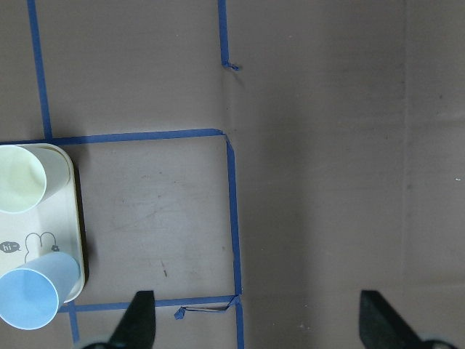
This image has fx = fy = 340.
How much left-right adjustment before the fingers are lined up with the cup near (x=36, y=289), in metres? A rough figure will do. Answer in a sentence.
The lateral shift required before the jaws line up with the cup near (x=36, y=289) is 0.28 meters left.
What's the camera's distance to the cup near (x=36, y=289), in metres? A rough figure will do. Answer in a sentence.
The cup near (x=36, y=289) has a depth from the camera of 0.45 meters.
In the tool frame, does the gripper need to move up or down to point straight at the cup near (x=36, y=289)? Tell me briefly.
Move the gripper down.
